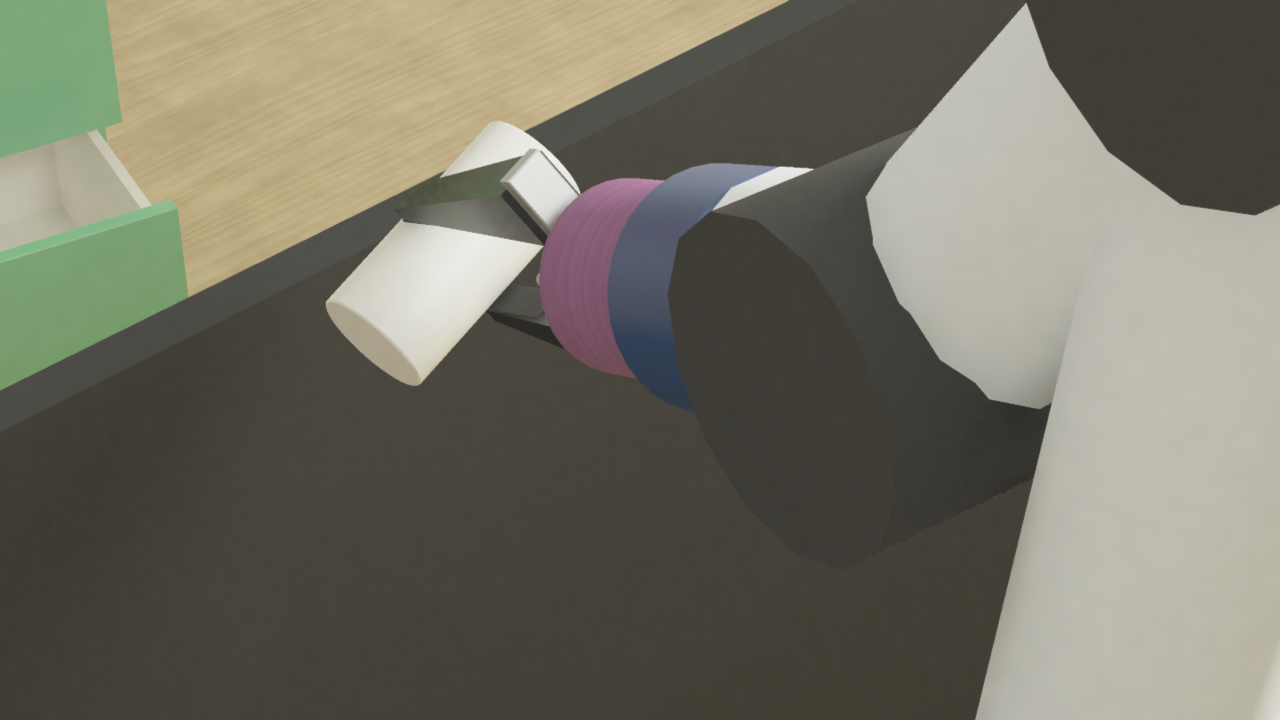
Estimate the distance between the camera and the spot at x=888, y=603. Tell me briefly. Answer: 155.9cm or so.
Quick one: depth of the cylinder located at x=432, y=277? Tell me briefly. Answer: 97.6cm or so.
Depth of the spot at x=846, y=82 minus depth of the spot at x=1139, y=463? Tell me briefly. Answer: by 67.0cm
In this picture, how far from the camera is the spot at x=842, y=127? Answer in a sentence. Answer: Its depth is about 133.0cm.
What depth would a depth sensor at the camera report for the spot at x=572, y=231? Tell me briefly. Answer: 87.3cm from the camera.
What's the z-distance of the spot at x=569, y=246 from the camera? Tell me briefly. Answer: 87.0cm from the camera.
